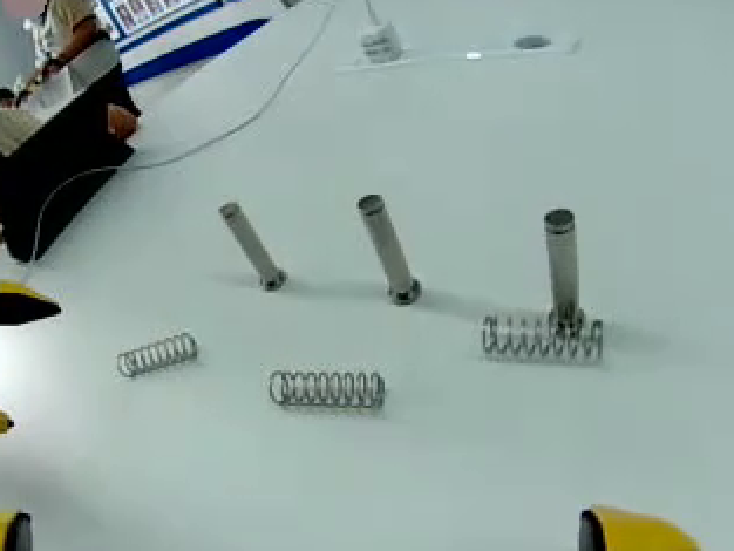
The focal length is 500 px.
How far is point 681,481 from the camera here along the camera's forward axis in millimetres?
134

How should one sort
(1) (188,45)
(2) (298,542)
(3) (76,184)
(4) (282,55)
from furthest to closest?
(1) (188,45) > (4) (282,55) > (3) (76,184) > (2) (298,542)

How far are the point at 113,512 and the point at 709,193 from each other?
0.350 metres

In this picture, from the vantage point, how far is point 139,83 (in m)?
3.459

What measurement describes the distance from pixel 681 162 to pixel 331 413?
24.2cm

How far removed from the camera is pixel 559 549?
13.5 cm

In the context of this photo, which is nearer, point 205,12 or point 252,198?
point 252,198

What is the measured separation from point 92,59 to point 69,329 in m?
2.260

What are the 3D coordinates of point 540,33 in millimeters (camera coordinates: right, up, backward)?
(186, 249, -449)

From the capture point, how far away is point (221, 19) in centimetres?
269.0

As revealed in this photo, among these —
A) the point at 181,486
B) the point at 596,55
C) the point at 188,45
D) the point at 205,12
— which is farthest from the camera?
the point at 188,45

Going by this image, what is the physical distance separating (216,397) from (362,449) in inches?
3.45

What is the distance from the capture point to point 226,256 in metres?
0.332

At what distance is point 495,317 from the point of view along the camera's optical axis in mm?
209

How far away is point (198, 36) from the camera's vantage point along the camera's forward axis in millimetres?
2863

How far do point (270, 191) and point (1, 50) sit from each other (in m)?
4.729

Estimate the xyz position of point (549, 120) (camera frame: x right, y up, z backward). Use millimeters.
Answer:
(132, 109, -322)

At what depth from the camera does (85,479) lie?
21.8cm

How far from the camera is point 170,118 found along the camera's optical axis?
0.689 m

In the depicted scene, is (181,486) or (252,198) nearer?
(181,486)

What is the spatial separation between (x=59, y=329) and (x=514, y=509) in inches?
14.20

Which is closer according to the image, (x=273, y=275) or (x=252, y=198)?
(x=273, y=275)

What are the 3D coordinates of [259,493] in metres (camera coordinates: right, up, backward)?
(-0.043, -0.091, -0.187)
